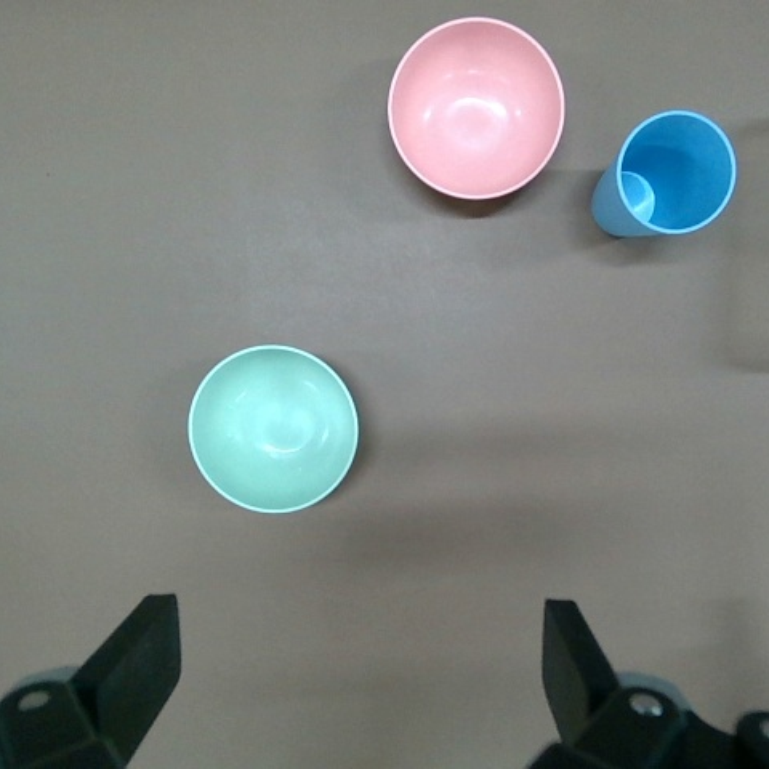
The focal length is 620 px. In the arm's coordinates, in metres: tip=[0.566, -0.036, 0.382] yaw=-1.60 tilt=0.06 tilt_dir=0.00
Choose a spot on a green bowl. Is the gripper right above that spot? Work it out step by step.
Green bowl: at (273, 415)
Going straight down, the gripper lands at: (392, 431)
Offset right in the image ≈ -0.103 m
Offset up in the image ≈ 0.017 m
Image right, in the arm's axes = (cos(yaw), sin(yaw)) = (cos(-1.60), sin(-1.60)) = (-0.029, -1.000)
Image up, in the arm's axes = (-sin(yaw), cos(yaw)) = (1.000, -0.029)
Move = offset right · image right + offset up · image up = -0.103 · (-0.029, -1.000) + 0.017 · (1.000, -0.029) = (0.020, 0.103) m
New position = tip + move = (0.566, -0.036) + (0.020, 0.103) = (0.586, 0.067) m
Length of the move = √(0.020² + 0.103²) = 0.105 m
Lined up (within 0.02 m)? 0.105 ≥ 0.02, so no
